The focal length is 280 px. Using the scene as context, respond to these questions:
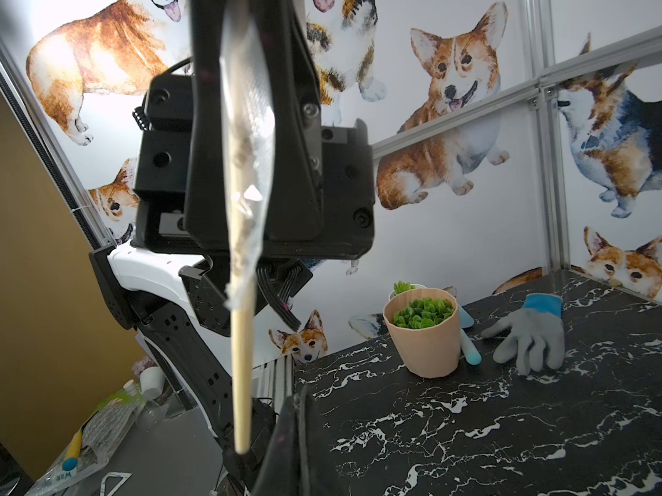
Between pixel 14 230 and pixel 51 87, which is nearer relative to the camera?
pixel 51 87

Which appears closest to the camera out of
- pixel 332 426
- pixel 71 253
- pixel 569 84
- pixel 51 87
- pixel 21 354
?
pixel 332 426

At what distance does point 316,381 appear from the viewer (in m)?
0.648

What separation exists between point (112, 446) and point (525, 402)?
2.772ft

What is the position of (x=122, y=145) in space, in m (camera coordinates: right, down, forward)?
(-0.447, -0.204, 0.554)

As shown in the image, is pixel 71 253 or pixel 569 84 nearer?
pixel 569 84

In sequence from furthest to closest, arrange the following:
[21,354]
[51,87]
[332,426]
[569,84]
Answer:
1. [21,354]
2. [569,84]
3. [51,87]
4. [332,426]

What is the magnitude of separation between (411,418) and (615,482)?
0.240m

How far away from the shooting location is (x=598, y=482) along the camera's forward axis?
0.367 metres

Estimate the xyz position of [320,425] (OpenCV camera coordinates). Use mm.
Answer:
(-3, 48, 81)

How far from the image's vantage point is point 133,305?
1.153 feet

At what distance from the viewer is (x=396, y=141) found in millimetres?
629

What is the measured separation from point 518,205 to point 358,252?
0.774m

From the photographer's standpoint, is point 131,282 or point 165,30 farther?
point 165,30

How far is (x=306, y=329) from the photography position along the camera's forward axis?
2.466ft

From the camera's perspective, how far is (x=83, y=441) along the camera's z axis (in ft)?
1.872

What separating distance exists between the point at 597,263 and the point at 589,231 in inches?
2.90

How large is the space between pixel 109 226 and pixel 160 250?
2.140 feet

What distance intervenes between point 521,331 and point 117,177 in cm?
87.8

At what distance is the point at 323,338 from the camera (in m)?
0.763

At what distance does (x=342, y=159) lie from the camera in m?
0.126

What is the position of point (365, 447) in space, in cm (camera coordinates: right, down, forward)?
(5.7, 31.5, 47.7)

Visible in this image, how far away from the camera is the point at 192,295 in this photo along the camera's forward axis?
22.1cm
